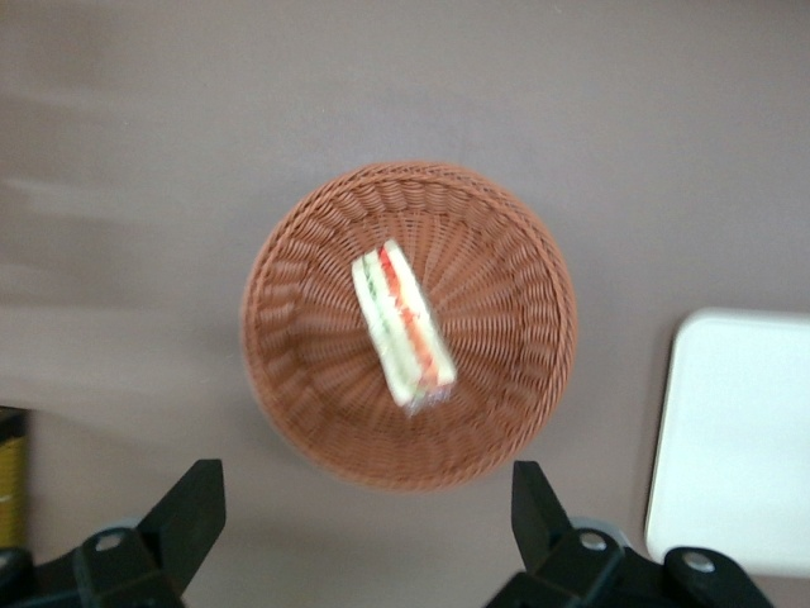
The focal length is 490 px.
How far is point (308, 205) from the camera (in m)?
0.418
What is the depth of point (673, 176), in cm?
47.3
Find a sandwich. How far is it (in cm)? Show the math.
Pixel: (403, 323)
Endpoints: (372, 339), (431, 313)
Span in the image = sqrt((431 - 372)^2 + (339 - 313)^2) = 64 px
Physical span: about 5.2 cm
Distance = focal length * physical span / span in the image = 490 * 5.2 / 64 = 39.8 cm
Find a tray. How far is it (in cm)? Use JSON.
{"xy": [741, 443], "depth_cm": 50.4}
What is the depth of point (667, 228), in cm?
47.9
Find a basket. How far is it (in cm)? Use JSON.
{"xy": [506, 253], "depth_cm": 45.8}
